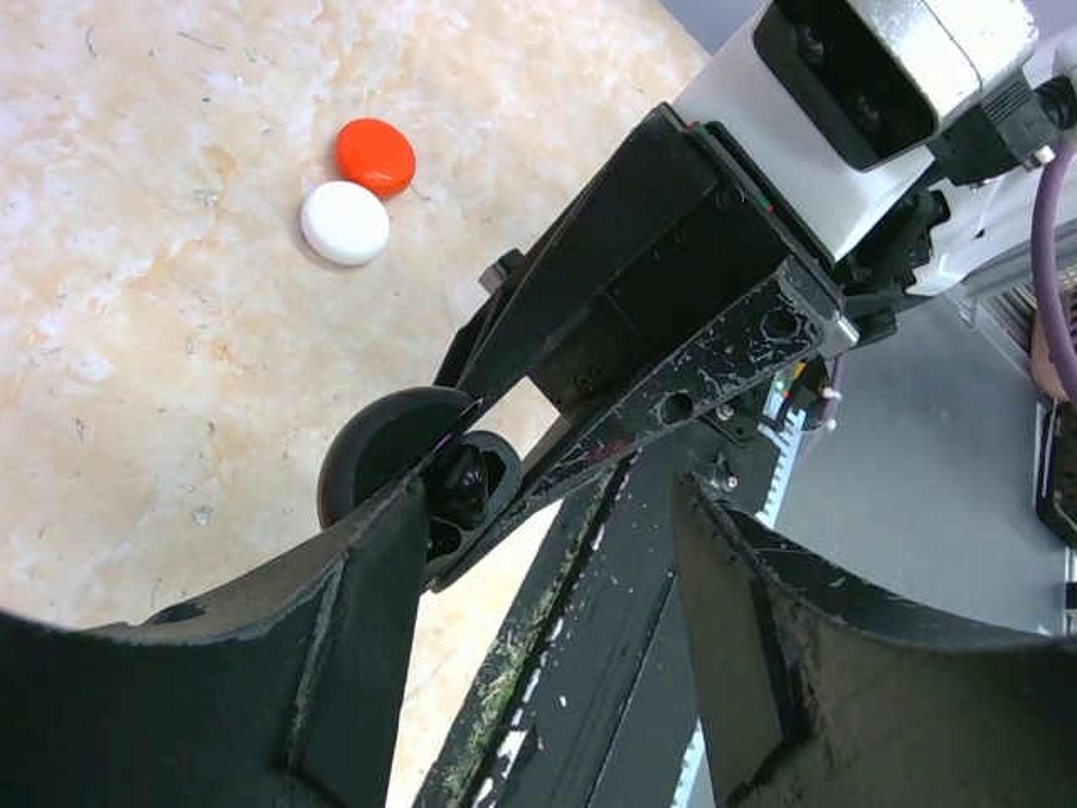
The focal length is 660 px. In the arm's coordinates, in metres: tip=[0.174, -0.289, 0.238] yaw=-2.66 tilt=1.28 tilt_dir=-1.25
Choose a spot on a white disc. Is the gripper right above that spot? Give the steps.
White disc: pixel (345, 219)
Where the gripper would land: (518, 505)
Error right in the picture ≈ -0.031 m
Error up in the picture ≈ 0.195 m
Picture right, in the arm's axes = (cos(yaw), sin(yaw)) = (cos(-2.66), sin(-2.66)) = (-0.886, -0.463)
Picture up, in the arm's axes = (-sin(yaw), cos(yaw)) = (0.463, -0.886)
Move = error right × picture right + error up × picture up = -0.031 × (-0.886, -0.463) + 0.195 × (0.463, -0.886) = (0.118, -0.158) m
New position = tip + move = (0.174, -0.289) + (0.118, -0.158) = (0.292, -0.447) m
Length of the move = √(0.118² + (-0.158)²) = 0.197 m
Lined up (within 0.02 m)? 0.197 ≥ 0.02, so no
